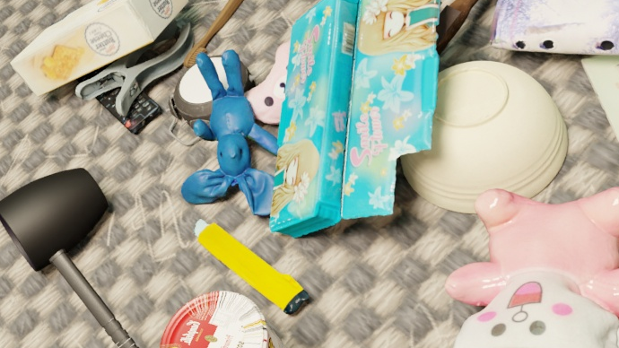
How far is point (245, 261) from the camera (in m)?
0.771
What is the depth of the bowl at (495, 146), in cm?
74.0
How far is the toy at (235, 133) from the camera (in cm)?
83.9
